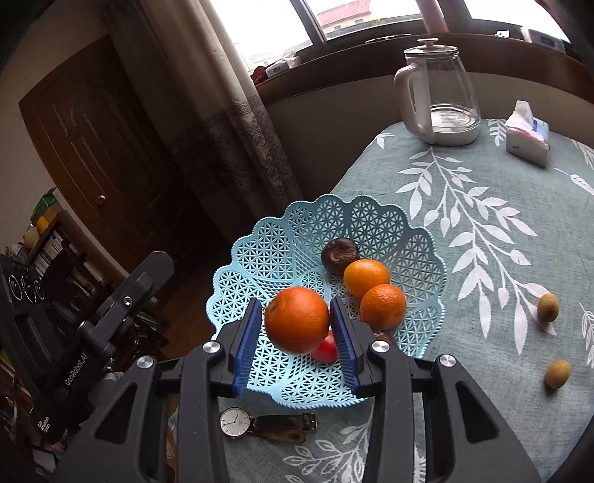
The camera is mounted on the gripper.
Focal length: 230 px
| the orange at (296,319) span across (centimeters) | 3 |
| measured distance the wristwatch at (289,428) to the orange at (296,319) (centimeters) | 12 |
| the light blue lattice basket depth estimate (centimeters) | 27 |
